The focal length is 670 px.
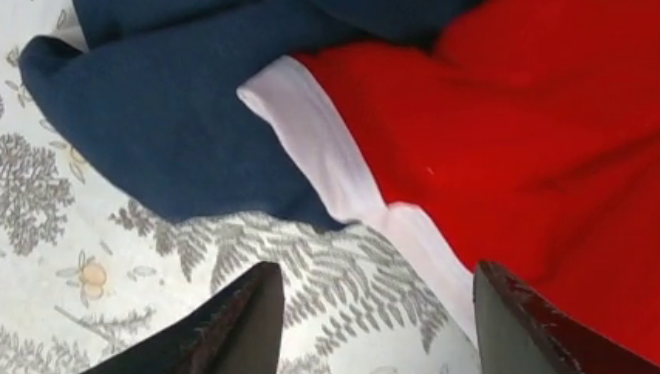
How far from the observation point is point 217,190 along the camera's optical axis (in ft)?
0.73

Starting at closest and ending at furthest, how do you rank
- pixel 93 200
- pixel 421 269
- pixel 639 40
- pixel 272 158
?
pixel 639 40 → pixel 272 158 → pixel 421 269 → pixel 93 200

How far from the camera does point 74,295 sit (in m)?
0.29

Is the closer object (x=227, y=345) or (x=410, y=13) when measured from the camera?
(x=227, y=345)

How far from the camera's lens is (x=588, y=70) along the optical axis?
0.570 feet

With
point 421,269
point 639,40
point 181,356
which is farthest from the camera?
point 421,269

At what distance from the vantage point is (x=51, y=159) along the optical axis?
272mm

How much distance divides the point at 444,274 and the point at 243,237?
83 mm

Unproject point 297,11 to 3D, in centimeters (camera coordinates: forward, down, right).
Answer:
(18.3, -4.7, -0.8)

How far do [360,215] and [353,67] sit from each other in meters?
0.04

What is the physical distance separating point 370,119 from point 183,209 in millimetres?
79

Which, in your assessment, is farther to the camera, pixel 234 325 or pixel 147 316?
pixel 147 316

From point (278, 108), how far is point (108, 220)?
122 millimetres

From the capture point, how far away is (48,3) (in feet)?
0.83

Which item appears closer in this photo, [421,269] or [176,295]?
[421,269]

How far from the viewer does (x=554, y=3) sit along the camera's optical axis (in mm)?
165

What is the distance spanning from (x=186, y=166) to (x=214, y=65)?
3.9cm

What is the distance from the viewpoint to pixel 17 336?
301 millimetres

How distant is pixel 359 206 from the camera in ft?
0.66

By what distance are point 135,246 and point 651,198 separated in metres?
0.20

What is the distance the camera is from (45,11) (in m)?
0.25

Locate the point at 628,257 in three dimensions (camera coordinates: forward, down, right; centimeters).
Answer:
(20.9, 2.3, 9.7)

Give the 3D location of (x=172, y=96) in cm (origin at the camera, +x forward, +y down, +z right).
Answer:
(19.7, -2.6, -4.5)
